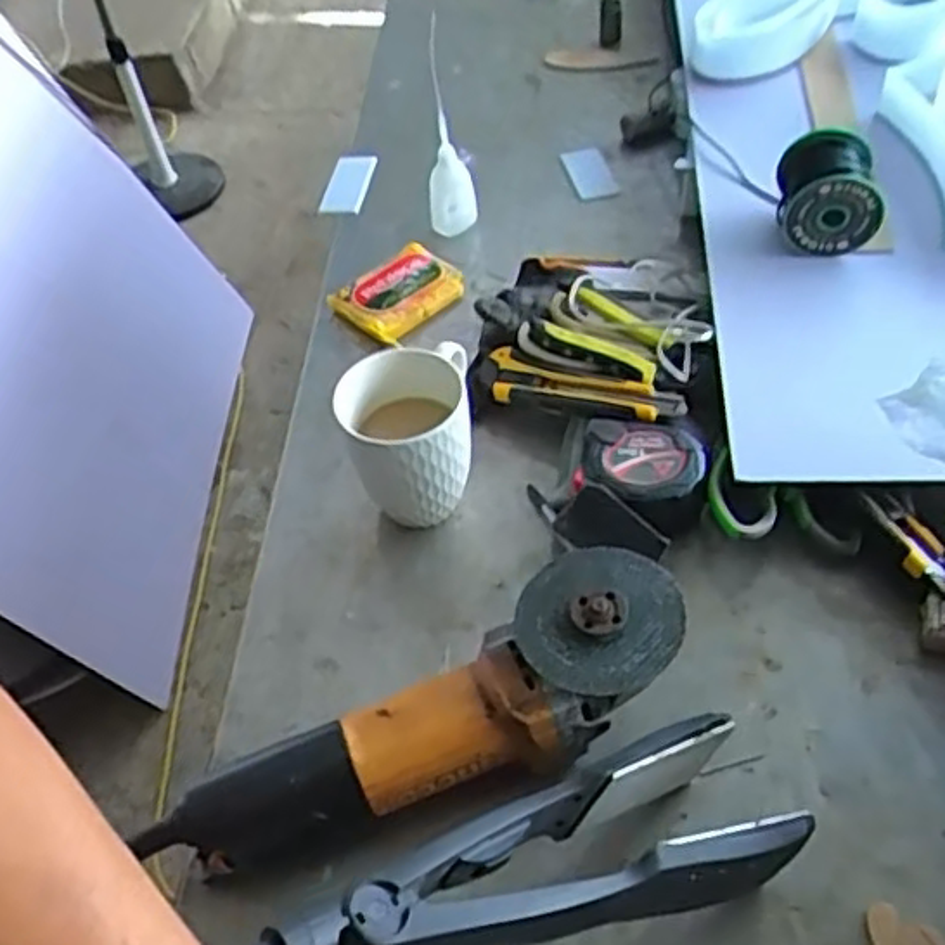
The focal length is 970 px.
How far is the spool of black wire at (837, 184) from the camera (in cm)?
74.9
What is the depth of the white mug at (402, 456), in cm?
65.6
